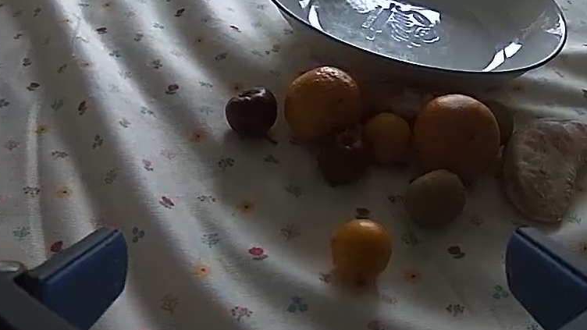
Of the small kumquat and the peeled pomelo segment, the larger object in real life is the peeled pomelo segment.
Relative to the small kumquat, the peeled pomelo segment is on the right in the image.
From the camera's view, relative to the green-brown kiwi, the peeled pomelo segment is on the right.
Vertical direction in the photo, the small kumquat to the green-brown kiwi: up.
